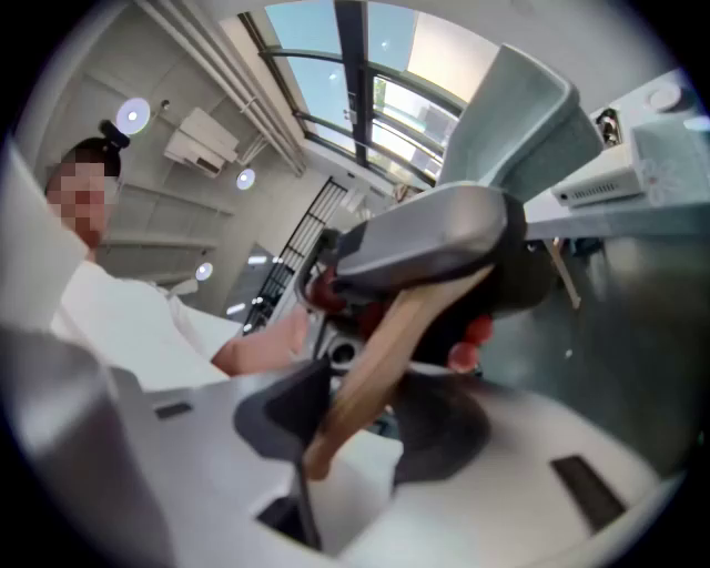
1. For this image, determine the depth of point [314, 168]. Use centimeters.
518.6
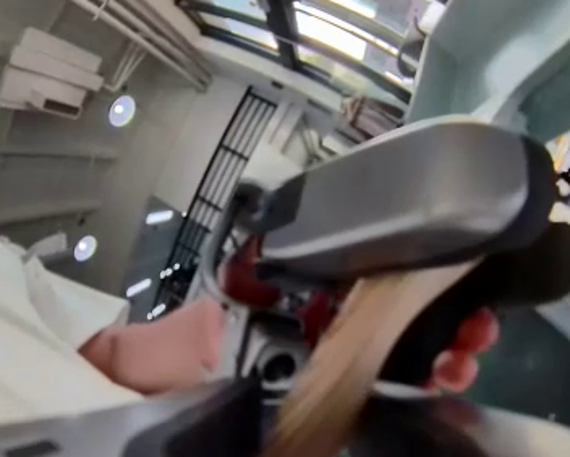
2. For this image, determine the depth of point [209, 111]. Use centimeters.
552.0
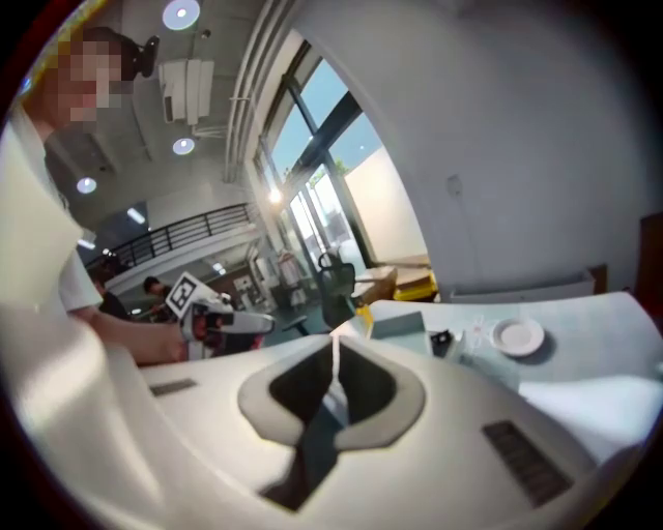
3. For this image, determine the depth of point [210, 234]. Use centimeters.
418.0
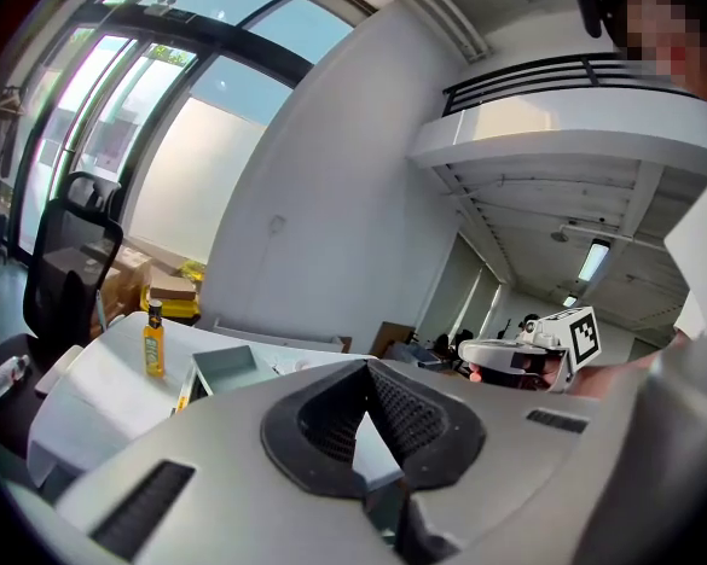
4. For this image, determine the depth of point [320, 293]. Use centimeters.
154.2
